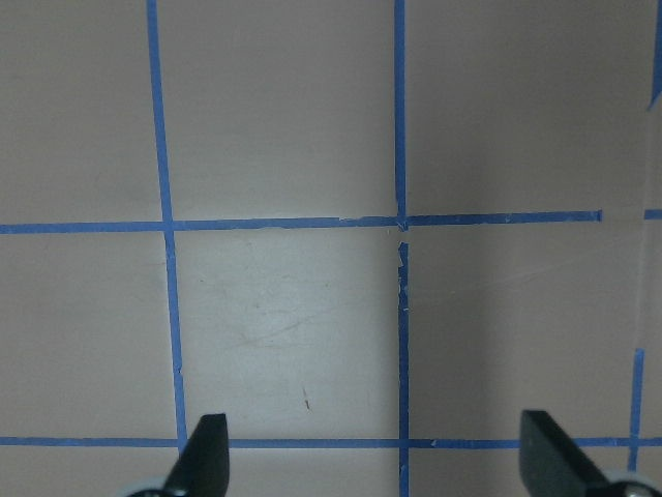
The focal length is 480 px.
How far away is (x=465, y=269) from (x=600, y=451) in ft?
0.798

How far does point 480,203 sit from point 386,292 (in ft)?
0.422

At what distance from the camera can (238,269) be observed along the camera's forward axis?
49.5 centimetres

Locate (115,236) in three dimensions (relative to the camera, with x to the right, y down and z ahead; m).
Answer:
(-0.226, -0.014, 0.496)

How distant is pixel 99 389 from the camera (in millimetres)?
520

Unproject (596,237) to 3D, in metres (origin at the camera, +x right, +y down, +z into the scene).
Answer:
(0.259, -0.013, 0.473)

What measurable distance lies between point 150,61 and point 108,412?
0.372 m

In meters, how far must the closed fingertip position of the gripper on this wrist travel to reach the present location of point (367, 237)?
0.332

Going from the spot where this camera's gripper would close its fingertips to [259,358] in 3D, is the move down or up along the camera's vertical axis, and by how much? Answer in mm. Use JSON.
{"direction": "down", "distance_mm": 57}

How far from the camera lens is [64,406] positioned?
525 mm

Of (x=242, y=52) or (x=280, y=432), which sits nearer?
(x=242, y=52)

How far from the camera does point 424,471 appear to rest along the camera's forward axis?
0.516m

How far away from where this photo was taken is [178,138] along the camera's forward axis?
0.479m

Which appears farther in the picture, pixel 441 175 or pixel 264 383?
pixel 264 383

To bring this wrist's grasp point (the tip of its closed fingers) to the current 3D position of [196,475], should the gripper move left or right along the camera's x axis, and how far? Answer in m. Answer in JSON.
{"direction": "left", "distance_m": 0.045}

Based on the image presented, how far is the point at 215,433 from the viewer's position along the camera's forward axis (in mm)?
133

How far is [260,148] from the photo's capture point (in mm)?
476

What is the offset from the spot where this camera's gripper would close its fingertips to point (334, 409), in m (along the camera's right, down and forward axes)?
(-0.012, 0.112, 0.351)

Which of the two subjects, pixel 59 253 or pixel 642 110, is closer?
pixel 642 110

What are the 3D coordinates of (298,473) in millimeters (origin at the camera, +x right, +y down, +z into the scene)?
(-39, 243, 523)

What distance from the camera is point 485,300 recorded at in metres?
0.487

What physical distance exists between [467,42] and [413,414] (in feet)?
1.233

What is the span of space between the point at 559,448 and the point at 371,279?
14.57 inches

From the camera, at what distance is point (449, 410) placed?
0.505m

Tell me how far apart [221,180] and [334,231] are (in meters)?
0.124
